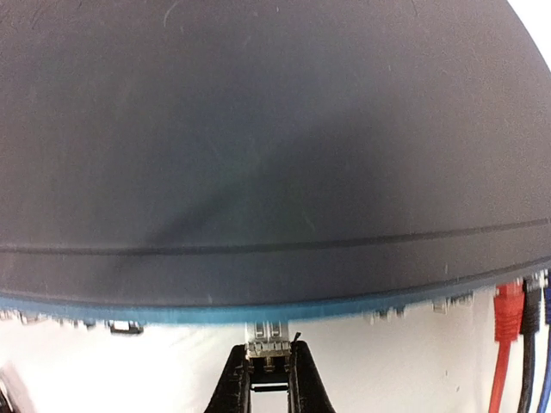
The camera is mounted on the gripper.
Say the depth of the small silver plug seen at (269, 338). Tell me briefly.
Roughly 81 millimeters from the viewpoint.
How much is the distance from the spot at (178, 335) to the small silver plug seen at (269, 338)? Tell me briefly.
approx 50 millimeters
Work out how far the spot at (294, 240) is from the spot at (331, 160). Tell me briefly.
approx 27 millimeters
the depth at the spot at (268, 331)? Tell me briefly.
Roughly 81 millimeters.
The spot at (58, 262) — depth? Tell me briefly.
Approximately 74 millimeters.
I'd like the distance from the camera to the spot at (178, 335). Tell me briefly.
It's roughly 111 millimeters from the lens.
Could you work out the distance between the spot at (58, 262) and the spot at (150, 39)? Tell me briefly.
Straight line: 87 millimeters.
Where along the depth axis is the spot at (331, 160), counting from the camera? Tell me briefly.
Around 87 millimeters.
